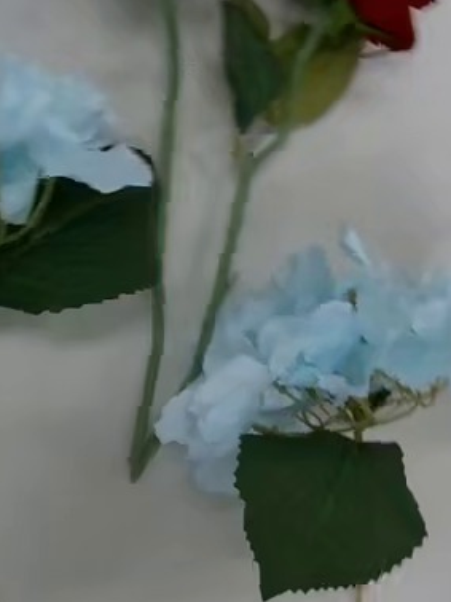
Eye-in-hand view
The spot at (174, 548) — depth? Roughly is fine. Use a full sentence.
Relative to the camera, the spot at (174, 548) sits at a depth of 33 cm.
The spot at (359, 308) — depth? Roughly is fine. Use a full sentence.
Relative to the camera, the spot at (359, 308) sits at a depth of 26 cm.
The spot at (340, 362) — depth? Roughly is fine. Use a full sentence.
Relative to the camera, the spot at (340, 362) sits at a depth of 26 cm.
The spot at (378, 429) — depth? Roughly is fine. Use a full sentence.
Relative to the camera, the spot at (378, 429) sits at a depth of 37 cm.
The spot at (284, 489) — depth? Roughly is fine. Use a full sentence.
Relative to the camera, the spot at (284, 489) sits at a depth of 24 cm.
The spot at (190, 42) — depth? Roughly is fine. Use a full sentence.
Relative to the camera, the spot at (190, 42) sits at a depth of 30 cm.
